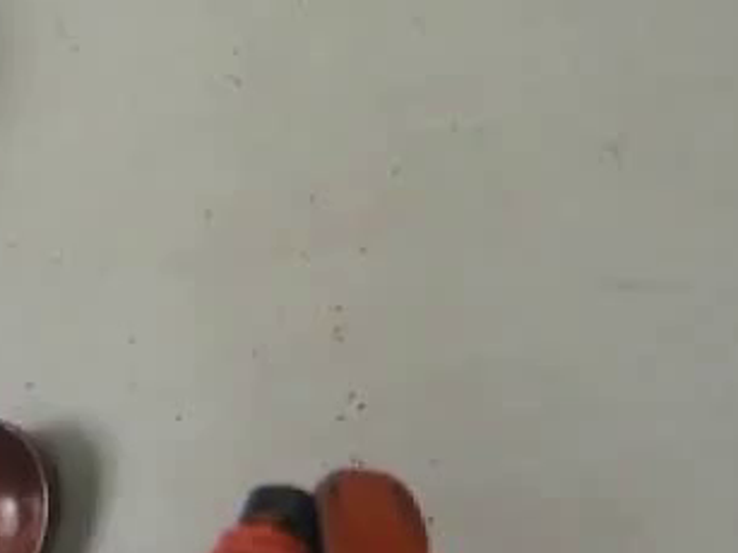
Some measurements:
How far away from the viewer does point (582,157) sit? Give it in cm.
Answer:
33.7 centimeters
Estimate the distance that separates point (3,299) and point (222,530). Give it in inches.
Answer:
4.3 inches
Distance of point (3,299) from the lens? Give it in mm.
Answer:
376 millimeters
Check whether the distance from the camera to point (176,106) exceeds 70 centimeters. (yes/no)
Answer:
No
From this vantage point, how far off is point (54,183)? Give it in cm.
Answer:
38.5 centimeters
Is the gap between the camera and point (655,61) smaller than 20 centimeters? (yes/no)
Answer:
No
